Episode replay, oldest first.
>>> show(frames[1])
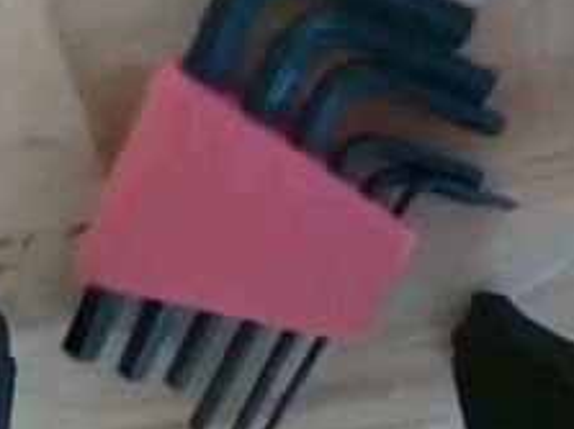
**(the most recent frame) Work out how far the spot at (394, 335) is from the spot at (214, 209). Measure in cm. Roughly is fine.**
3 cm

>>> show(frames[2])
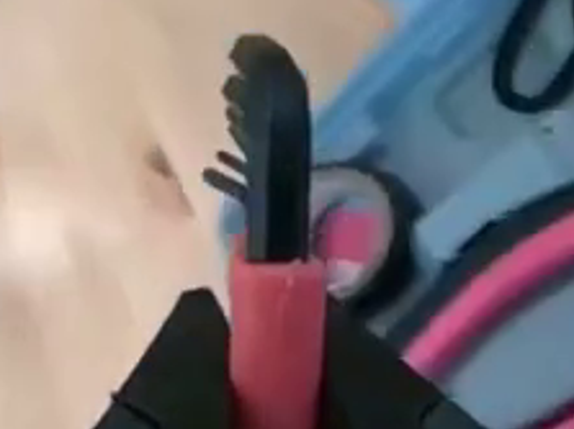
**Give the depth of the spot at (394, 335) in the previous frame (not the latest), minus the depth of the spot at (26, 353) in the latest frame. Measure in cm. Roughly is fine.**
-20 cm

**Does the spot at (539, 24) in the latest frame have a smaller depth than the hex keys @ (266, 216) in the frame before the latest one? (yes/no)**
no

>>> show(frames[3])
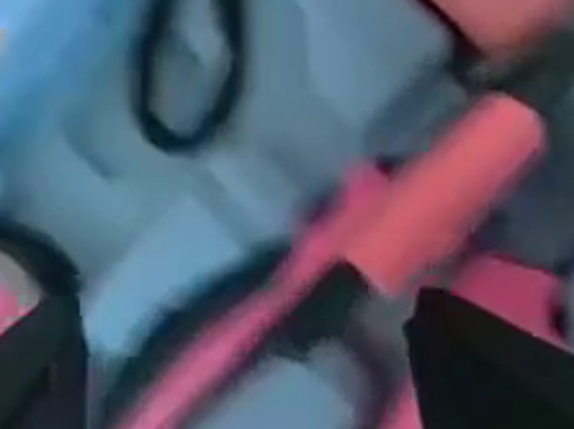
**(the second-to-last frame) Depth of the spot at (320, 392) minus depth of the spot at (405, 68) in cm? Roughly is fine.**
-14 cm

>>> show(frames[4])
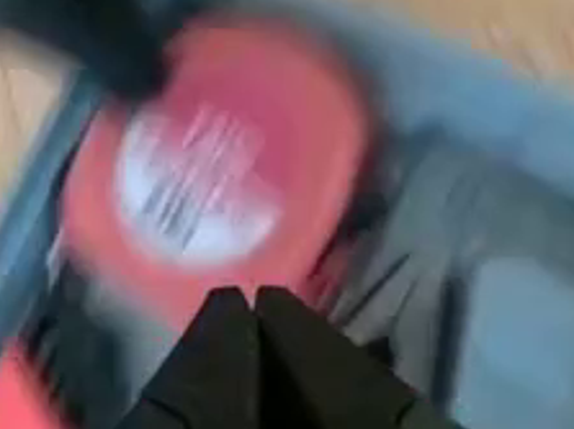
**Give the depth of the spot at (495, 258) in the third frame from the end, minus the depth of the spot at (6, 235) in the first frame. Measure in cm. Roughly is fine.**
8 cm

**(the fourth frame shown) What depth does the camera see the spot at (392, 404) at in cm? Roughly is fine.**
8 cm

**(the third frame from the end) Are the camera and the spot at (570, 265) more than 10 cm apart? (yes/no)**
yes

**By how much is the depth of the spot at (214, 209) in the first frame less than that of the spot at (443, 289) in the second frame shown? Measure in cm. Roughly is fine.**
10 cm

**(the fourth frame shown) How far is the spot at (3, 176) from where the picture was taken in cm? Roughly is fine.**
19 cm

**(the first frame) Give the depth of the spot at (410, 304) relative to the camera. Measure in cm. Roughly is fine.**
11 cm

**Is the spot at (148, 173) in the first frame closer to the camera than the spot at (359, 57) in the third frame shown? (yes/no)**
yes

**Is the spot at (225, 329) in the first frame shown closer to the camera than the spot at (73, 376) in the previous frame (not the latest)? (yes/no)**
no

